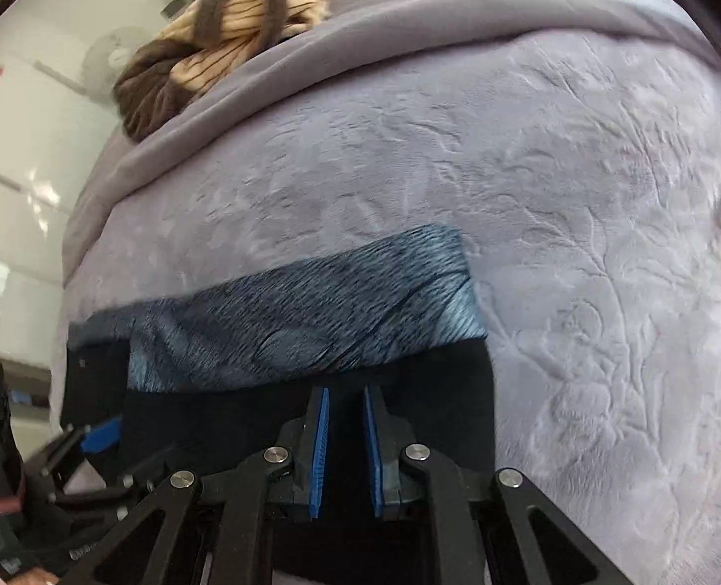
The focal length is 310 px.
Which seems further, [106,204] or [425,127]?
[106,204]

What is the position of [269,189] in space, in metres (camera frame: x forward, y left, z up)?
(0.222, 0.070, 0.082)

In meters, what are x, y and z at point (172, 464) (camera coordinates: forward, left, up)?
(0.138, 0.113, -0.102)

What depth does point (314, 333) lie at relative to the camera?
0.476ft

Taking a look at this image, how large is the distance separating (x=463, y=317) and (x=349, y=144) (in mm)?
144

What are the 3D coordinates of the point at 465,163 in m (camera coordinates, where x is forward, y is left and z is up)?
(0.167, -0.064, 0.079)

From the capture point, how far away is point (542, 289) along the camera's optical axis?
138mm

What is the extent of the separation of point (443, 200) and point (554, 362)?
10.7 centimetres

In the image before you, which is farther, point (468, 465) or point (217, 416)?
point (217, 416)

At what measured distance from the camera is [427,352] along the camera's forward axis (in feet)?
0.43

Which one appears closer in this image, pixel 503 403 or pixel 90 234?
pixel 503 403

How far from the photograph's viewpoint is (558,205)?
0.460 ft

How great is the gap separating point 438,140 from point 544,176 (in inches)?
2.74

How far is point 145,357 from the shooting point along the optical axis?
0.591 ft

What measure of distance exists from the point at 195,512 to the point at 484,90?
0.26m

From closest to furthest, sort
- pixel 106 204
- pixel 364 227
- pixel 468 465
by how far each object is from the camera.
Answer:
pixel 468 465 < pixel 364 227 < pixel 106 204

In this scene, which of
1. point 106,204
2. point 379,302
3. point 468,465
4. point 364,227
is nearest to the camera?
point 468,465

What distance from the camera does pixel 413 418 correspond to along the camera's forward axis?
4.76 inches

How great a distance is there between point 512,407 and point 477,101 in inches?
7.47

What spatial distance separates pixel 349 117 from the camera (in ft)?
0.70

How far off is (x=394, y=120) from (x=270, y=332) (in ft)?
0.54

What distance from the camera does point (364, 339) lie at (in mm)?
139

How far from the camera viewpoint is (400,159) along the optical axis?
0.600 ft
